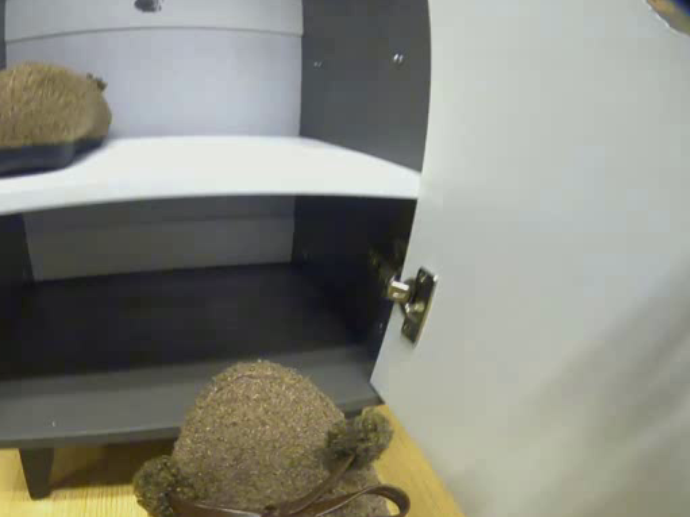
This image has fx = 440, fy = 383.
> Which object has the greater depth, point column 409, row 487 or point column 47, row 424?
When point column 409, row 487 and point column 47, row 424 are compared by camera distance, the farther is point column 409, row 487.
> closer one? point column 72, row 105 / point column 259, row 199
Between point column 72, row 105 and point column 259, row 199, the one that comes first in depth is point column 72, row 105.
> From this vantage point, how far off is point column 546, row 242? Measure in cm.
Point column 546, row 242 has a depth from the camera of 21.0cm.
> Answer this for the image: point column 182, row 166 closer to the camera than point column 123, row 41?
Yes.
> Distance, point column 72, row 105 to point column 546, row 242? Measure in cm.
The real-world distance between point column 72, row 105 and point column 546, row 242 is approximately 28.6cm.
